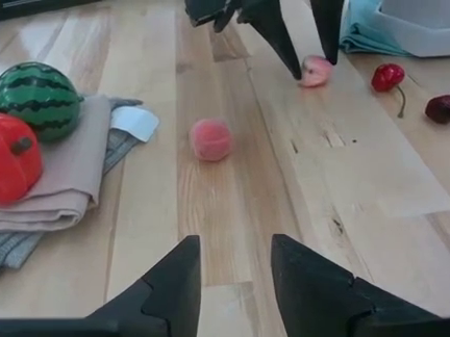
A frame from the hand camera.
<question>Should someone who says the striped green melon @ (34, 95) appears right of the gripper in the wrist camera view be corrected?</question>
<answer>yes</answer>
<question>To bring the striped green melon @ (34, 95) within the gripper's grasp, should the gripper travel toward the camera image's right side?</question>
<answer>no</answer>
